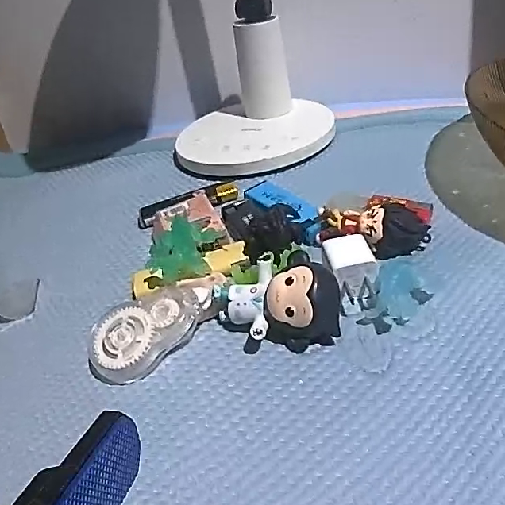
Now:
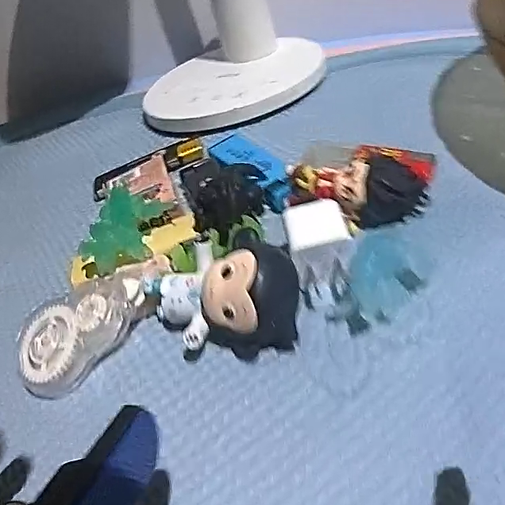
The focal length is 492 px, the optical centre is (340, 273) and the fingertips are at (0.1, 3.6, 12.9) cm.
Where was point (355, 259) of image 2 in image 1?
[380, 278]
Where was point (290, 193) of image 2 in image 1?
[320, 229]
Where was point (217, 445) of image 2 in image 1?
[279, 413]
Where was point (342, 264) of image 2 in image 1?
[370, 282]
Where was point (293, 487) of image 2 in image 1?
[342, 441]
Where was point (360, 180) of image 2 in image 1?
[379, 221]
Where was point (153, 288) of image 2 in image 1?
[221, 294]
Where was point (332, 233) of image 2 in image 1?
[362, 258]
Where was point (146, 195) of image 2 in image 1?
[200, 225]
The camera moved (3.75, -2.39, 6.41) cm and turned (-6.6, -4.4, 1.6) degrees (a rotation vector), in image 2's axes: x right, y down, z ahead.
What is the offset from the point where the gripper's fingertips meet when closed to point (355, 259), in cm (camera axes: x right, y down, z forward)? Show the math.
In image 1: (380, 278)
Lens distortion: small
With the camera's turn undone = (380, 278) rotated by (6.6, 4.4, -1.6) degrees = (418, 219)
Disparity in x = 418 - 355 = 63 px
Pixels from centre = 418 - 340 = 78 px
Depth = (focal length · move right - pixels from centre · move ahead) / disparity = (492 · 3.75 - 78 · 6.41) / 63 = (1845 - 499.98) / 63 = 1345.02 / 63 = 21.3 cm
Right of the camera = (x - centre x) · depth / focal length = (355 - 340) · 21.3 / 492 = 0.6 cm
Down from the camera = (y - centre y) · depth / focal length = (259 - 273) · 21.3 / 492 = -0.6 cm
Offset = (right, down, depth) - fingertips = (0.6, -0.6, 21.3) - (0.1, 3.6, 12.9) = (0.5, -4.2, 8.4) cm
Is that point where the fingertips would close? no
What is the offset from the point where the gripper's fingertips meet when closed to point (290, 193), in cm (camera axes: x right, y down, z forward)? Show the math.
In image 1: (320, 229)
Lens distortion: small
With the camera's turn undone = (320, 229) rotated by (6.6, 4.4, -1.6) degrees = (356, 171)
Disparity in x = 356 - 290 = 66 px
Pixels from centre = 356 - 340 = 16 px
Depth = (focal length · move right - pixels from centre · move ahead) / disparity = (492 · 3.75 - 16 · 6.41) / 66 = (1845 - 102.56) / 66 = 1742.44 / 66 = 26.4 cm
Right of the camera = (x - centre x) · depth / focal length = (290 - 340) · 26.4 / 492 = -2.7 cm
Down from the camera = (y - centre y) · depth / focal length = (193 - 273) · 26.4 / 492 = -4.3 cm
Offset = (right, down, depth) - fingertips = (-2.7, -4.3, 26.4) - (0.1, 3.6, 12.9) = (-2.8, -7.9, 13.5) cm
Is that point where the fingertips would close? no
